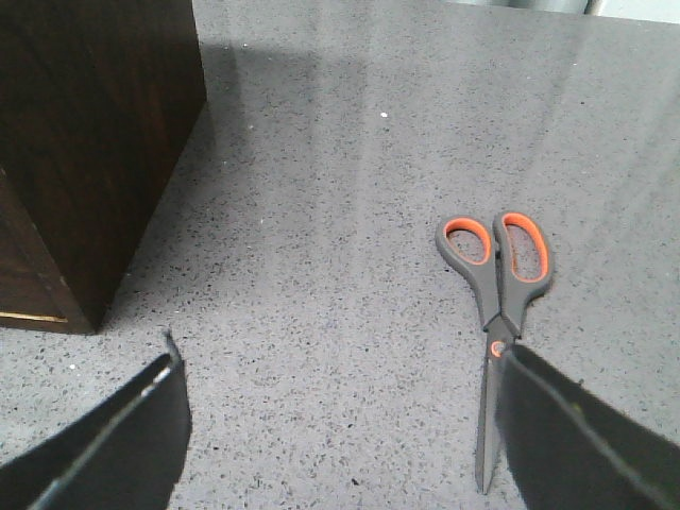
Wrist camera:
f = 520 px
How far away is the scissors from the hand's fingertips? 23.7 centimetres
